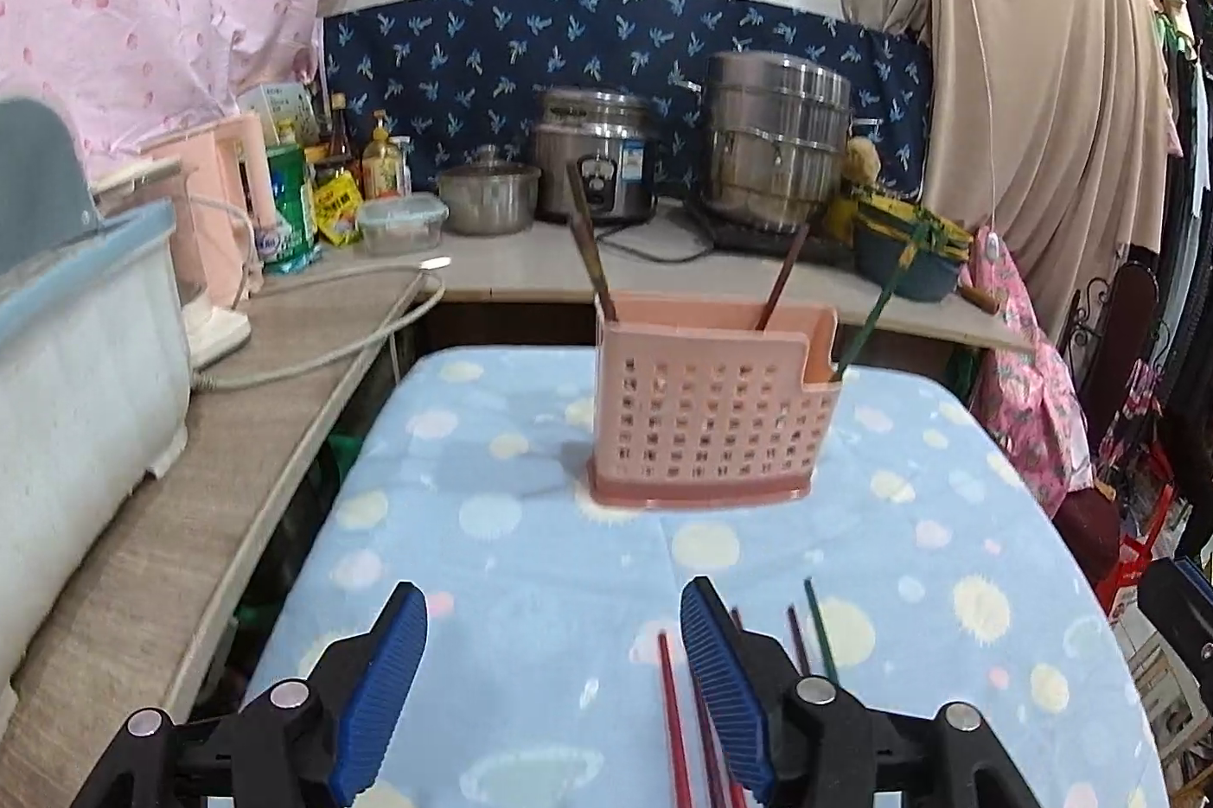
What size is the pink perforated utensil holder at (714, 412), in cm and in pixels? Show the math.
Actual size ≈ 15.6 cm
Edges: (709, 506), (722, 300)
Size in the image = √((722 - 709)² + (506 - 300)²) = 206 px
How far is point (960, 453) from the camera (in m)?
0.444
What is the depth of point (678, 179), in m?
1.112
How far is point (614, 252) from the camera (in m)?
0.796
